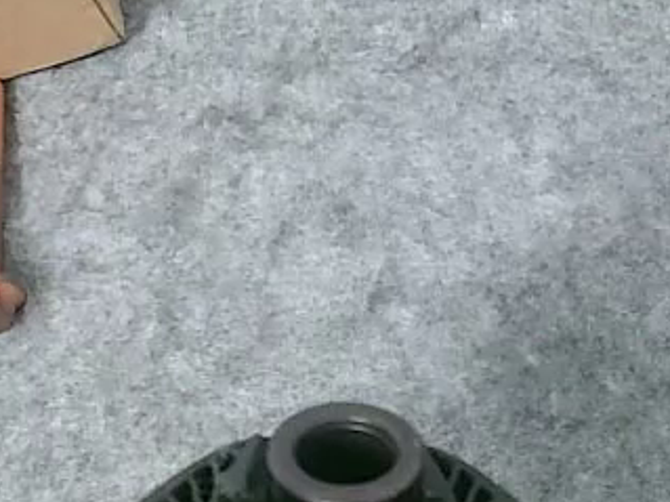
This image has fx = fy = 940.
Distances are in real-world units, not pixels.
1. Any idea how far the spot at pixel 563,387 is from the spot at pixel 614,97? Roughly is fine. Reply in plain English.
The distance is about 8 cm.
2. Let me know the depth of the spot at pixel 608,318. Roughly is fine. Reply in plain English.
22 cm, roughly.
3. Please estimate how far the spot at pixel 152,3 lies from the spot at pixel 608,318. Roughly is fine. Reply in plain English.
Approximately 16 cm.
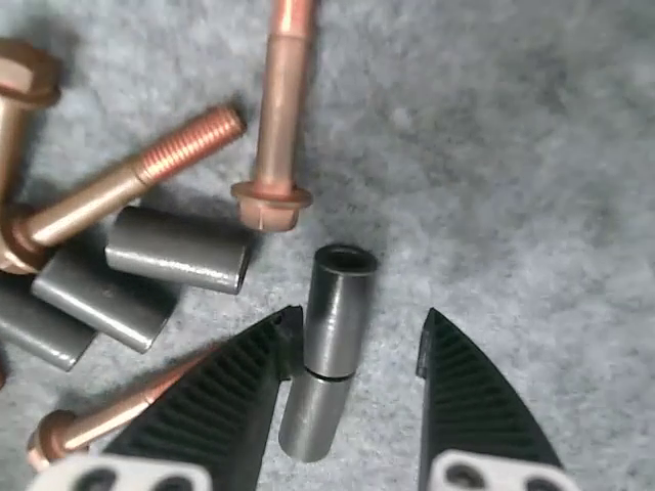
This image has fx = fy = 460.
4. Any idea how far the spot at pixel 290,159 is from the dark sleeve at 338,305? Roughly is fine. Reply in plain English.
The distance is about 4 cm.
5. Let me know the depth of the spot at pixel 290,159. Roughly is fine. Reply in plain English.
11 cm, roughly.
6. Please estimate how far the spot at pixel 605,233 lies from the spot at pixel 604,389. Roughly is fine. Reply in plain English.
Approximately 6 cm.
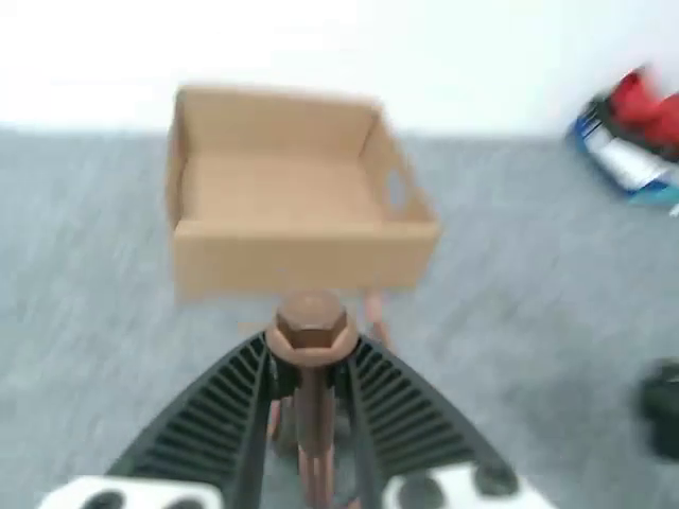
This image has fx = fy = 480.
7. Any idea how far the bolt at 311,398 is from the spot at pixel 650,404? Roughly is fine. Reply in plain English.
The distance is about 14 cm.
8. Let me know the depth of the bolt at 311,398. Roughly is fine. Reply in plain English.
12 cm, roughly.
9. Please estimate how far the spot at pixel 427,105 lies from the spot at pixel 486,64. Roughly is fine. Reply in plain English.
Approximately 8 cm.
